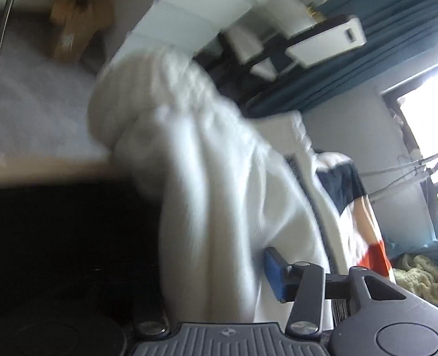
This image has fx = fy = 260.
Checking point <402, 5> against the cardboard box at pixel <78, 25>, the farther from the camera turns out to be point <402, 5>.
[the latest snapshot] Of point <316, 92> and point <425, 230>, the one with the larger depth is point <316, 92>.
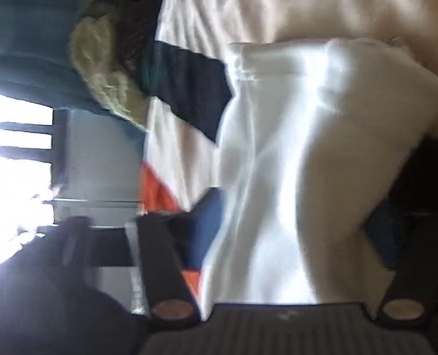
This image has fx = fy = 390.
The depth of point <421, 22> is 13 cm.
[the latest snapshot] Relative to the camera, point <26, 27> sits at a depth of 135 cm.
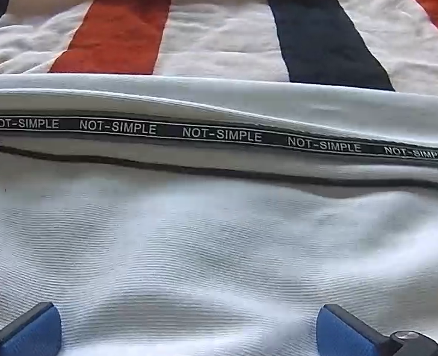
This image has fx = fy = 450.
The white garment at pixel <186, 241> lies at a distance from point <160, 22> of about 33 cm.
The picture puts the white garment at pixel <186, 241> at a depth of 19 cm.
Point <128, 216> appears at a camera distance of 20 cm.
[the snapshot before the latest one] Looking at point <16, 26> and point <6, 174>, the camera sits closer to point <16, 26>.
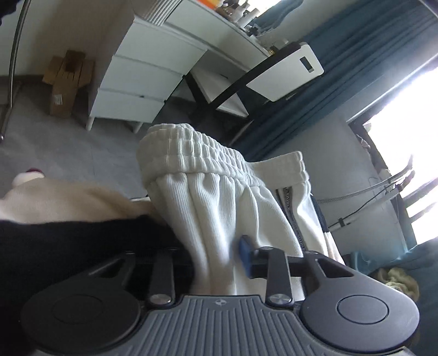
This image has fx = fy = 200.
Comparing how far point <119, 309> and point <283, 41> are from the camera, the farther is point <283, 41>.
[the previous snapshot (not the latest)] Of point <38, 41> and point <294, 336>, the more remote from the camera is point <38, 41>.
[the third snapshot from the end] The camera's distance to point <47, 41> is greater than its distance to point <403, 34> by 126 cm.
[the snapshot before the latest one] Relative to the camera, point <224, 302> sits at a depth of 17 cm.
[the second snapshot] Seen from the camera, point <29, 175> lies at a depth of 182 cm.
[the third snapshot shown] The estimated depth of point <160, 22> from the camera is 46 cm.
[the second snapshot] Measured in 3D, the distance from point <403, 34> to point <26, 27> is 157 cm.
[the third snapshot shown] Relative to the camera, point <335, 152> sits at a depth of 24 cm.
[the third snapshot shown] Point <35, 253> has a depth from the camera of 18 cm.
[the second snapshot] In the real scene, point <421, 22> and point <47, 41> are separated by 155 cm, point to point.
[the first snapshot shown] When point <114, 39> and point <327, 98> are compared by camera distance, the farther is point <327, 98>.
